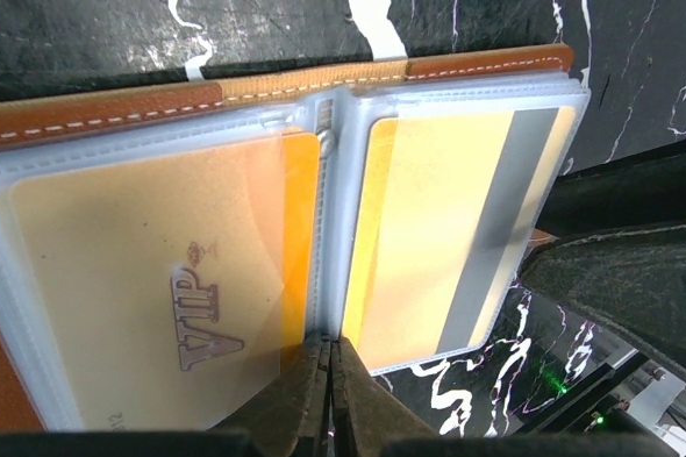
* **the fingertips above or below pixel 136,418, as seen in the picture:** Above
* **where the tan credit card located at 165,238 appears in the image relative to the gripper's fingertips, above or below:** Above
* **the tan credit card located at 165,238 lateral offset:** Left: 29 millimeters
